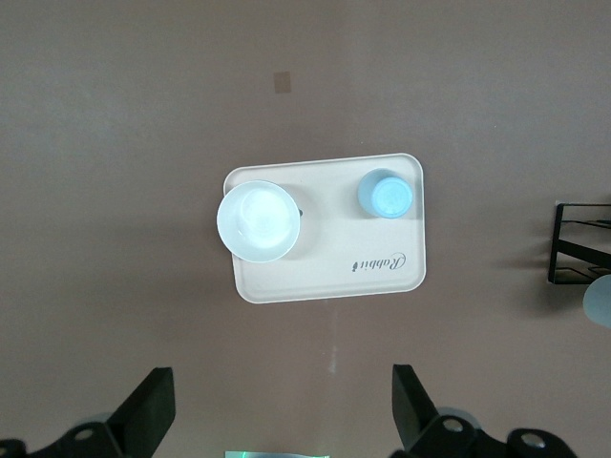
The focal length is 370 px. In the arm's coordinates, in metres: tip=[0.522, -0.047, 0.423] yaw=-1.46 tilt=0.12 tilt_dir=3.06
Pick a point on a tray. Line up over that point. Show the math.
Tray: at (325, 277)
Spot straight below the gripper: (308, 216)
Gap right in the picture ≈ 0.026 m
Gap up in the picture ≈ -0.100 m
Picture right, in the arm's axes = (cos(yaw), sin(yaw)) = (cos(-1.46), sin(-1.46)) = (0.111, -0.994)
Picture up, in the arm's axes = (-sin(yaw), cos(yaw)) = (0.994, 0.111)
Move = gap right × picture right + gap up × picture up = 0.026 × (0.111, -0.994) + (-0.100) × (0.994, 0.111) = (-0.097, -0.037) m
Goal = tip + move = (0.522, -0.047) + (-0.097, -0.037) = (0.425, -0.084) m
Distance to move = √((-0.097)² + (-0.037)²) = 0.104 m
Already lined up (within 0.02 m)? 0.104 ≥ 0.02, so no
